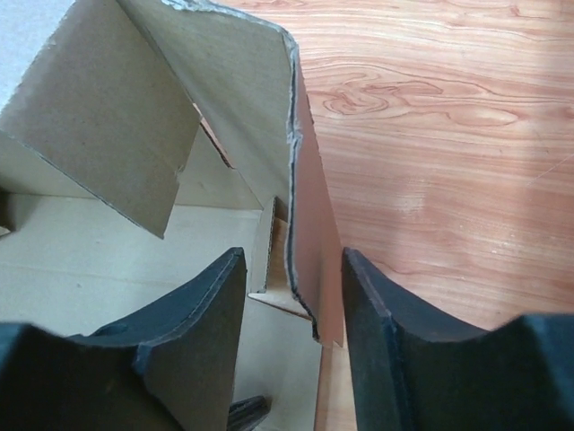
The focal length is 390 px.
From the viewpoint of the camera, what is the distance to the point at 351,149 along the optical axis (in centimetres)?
26.9

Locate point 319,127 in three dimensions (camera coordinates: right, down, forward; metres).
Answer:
(0.024, -0.063, 0.277)

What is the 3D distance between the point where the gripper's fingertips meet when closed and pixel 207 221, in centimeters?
14.4

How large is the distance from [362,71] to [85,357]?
277 millimetres

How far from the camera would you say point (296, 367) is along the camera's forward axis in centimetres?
24.6

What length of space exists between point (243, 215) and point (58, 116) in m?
0.177

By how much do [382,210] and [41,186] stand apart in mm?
260

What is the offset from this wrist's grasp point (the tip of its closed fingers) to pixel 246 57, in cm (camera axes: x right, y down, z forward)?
(-0.8, -6.2, -4.2)

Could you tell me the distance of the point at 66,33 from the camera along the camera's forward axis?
0.104m

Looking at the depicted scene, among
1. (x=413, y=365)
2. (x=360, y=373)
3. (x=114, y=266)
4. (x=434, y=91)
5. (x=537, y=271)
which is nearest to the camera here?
(x=413, y=365)

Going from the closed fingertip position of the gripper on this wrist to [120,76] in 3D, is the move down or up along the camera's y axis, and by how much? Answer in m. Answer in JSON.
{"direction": "up", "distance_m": 0.061}

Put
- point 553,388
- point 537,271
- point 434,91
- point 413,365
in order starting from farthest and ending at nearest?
point 434,91
point 537,271
point 413,365
point 553,388

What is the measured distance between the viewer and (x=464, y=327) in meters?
0.076

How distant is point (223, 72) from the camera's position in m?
0.121

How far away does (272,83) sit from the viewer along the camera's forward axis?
0.113m

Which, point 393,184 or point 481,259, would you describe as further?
point 393,184

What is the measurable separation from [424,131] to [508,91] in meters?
0.061

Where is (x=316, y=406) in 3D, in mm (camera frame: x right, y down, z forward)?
(18, 118, 238)

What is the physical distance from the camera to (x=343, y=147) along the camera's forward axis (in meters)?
0.271

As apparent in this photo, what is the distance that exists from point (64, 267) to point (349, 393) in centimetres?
23.2

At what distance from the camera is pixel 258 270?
26.2 cm

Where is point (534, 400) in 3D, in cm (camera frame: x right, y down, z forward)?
(2.3, 1.8, 3.6)

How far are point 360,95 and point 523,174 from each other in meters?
0.120

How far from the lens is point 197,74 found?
0.131 meters

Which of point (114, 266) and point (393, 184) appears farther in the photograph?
point (114, 266)

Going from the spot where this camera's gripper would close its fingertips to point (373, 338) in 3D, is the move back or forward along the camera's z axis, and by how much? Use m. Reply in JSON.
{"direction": "back", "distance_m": 0.059}
